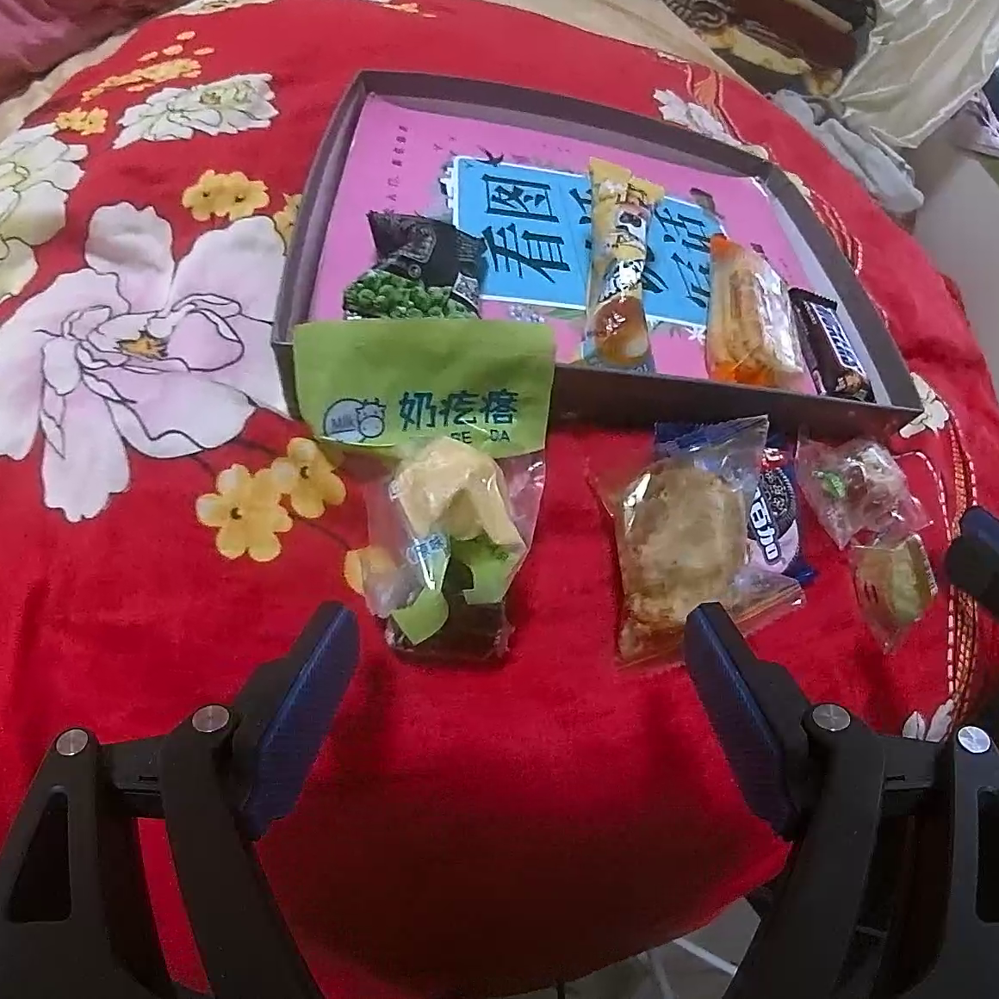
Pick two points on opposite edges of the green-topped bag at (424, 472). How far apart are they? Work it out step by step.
True size: about 9.6 cm
Opposite edges: (424, 319), (424, 658)
Size in the image = 658 - 319 = 339 px
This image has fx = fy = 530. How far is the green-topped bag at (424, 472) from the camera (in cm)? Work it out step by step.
Depth = focal length * true size / size in the image = 530 * 9.6 / 339 = 15.0 cm
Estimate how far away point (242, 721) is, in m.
0.07
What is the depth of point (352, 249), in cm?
20.3
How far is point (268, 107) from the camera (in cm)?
23.2
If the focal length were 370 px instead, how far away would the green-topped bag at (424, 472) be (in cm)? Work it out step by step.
Depth = focal length * true size / size in the image = 370 * 9.6 / 339 = 10.5 cm
